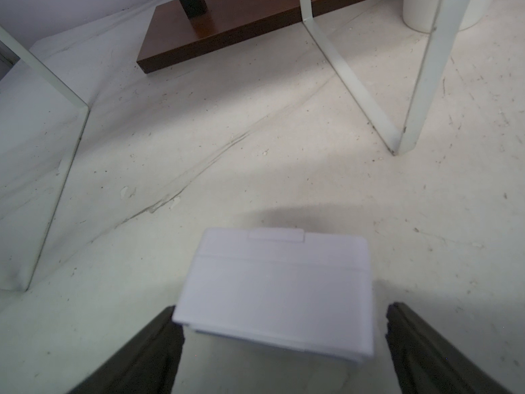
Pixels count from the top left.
Tell me the horizontal and vertical moves to align the end effector with the white square alarm clock seen at column 278, row 290. I need it in meters. Reply in plain English. -> 0.002 metres to the left and 0.032 metres up, then it's aligned.
